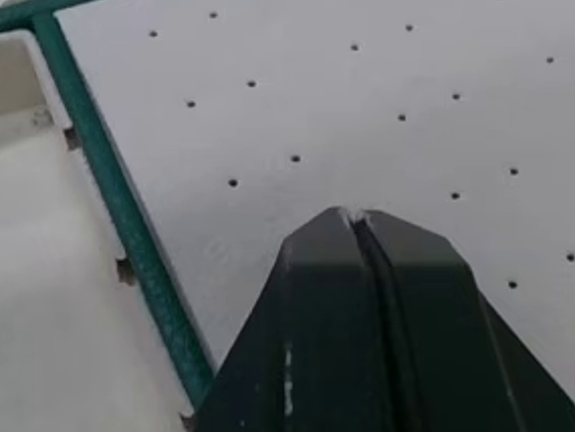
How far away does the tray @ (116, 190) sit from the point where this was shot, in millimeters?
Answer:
103 mm
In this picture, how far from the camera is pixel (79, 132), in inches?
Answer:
4.1 in
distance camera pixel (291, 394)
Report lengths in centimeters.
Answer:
6.7 cm
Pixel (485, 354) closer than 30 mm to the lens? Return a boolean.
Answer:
False
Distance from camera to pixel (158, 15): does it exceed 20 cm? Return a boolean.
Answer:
False
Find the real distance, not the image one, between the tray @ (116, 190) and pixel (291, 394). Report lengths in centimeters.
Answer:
4.6 cm
